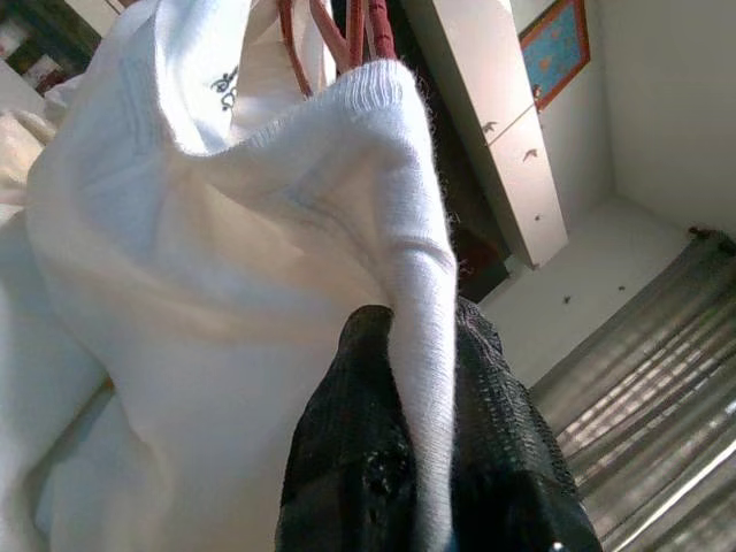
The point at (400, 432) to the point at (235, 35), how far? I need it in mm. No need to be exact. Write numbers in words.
One hundred forty-two millimetres.
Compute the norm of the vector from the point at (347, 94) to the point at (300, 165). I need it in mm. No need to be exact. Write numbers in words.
Fourteen millimetres.
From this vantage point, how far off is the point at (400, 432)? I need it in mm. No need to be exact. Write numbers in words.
Fifty-nine millimetres.
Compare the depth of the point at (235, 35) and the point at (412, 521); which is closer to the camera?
The point at (412, 521).
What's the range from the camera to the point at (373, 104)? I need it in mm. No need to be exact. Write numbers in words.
Sixty-six millimetres.
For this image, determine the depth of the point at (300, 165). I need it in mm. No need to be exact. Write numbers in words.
Seventy-six millimetres.
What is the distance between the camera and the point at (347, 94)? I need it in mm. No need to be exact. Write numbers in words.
Sixty-seven millimetres.
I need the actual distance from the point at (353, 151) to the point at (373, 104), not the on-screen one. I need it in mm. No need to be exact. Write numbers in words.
Eight millimetres.
